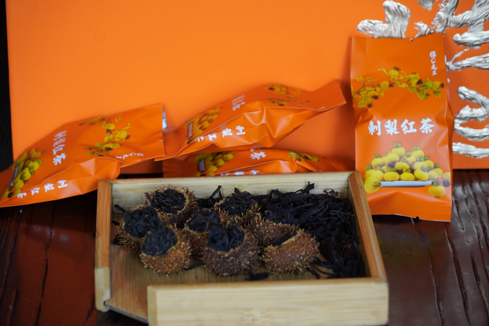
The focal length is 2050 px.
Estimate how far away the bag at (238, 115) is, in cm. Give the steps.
Opposite edges: (155, 160), (336, 83)
Real size ≈ 12.0 cm
Size in pixels = √((336 - 155)² + (160 - 83)²) = 197 px
Distance = focal length × real size / size in pixels = 2050 × 12.0 / 197 = 124.9 cm
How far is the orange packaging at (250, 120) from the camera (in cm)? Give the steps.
Opposite edges: (156, 159), (340, 86)
Real size ≈ 12.0 cm
Size in pixels = √((340 - 156)² + (159 - 86)²) = 198 px
Distance = focal length × real size / size in pixels = 2050 × 12.0 / 198 = 124.2 cm
